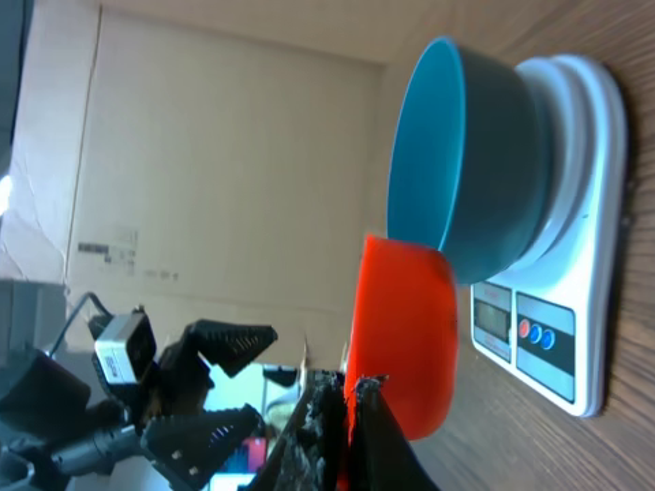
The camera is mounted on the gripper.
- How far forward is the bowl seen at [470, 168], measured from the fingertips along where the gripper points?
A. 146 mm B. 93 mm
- A
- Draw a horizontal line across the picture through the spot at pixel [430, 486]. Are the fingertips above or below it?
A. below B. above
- B
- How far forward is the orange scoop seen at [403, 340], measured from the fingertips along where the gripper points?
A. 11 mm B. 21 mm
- B
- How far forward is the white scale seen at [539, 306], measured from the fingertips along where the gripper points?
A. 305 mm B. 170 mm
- B
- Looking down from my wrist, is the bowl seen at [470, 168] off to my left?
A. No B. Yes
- A
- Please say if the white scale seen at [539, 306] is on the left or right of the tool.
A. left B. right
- B
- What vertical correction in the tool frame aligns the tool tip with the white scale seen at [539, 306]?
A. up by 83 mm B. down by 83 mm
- B
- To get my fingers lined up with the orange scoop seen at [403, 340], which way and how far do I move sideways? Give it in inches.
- Right by 0.5 in
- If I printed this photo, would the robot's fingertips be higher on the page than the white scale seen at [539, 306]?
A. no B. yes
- A
